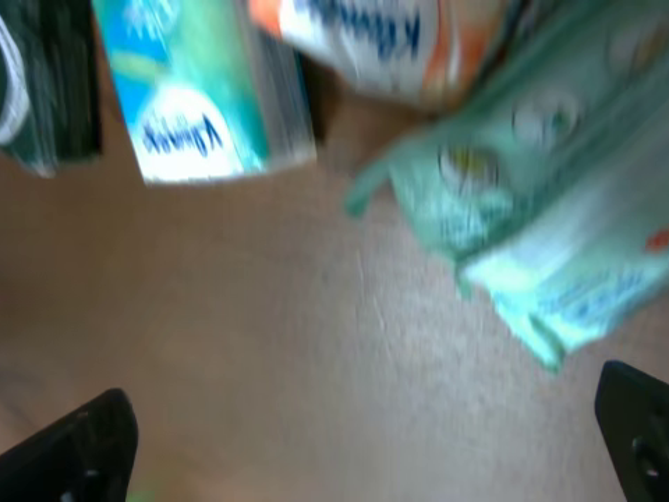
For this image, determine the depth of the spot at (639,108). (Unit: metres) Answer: 0.067 m.
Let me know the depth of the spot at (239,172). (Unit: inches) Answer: 4.6 in.
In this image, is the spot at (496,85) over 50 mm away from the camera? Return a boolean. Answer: True
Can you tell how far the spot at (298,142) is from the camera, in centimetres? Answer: 12.6 cm.
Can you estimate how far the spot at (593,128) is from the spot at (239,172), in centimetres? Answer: 8.1 cm.
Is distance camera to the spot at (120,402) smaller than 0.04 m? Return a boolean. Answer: False
